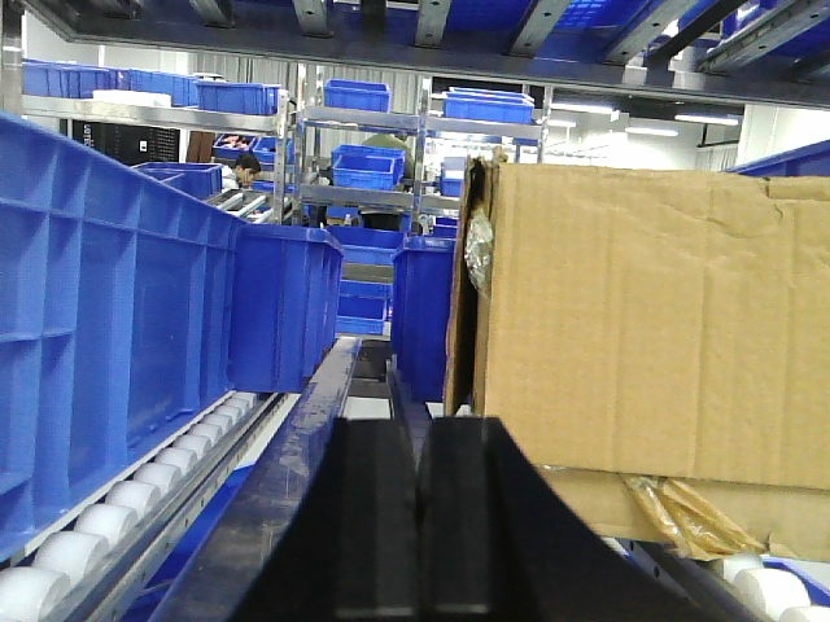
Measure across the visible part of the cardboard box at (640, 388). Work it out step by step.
Physical span ≈ 19.8 cm
Opposite edges: (634, 537), (650, 171)
Span in the image = √((650 - 634)² + (537 - 171)²) = 366 px
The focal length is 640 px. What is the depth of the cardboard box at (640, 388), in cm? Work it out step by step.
Distance = focal length × physical span / span in the image = 640 × 19.8 / 366 = 34.6 cm
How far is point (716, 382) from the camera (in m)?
0.340
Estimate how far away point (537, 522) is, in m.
0.079
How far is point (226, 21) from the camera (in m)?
0.917
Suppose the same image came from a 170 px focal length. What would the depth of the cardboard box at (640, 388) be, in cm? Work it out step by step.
Distance = focal length × physical span / span in the image = 170 × 19.8 / 366 = 9.2 cm
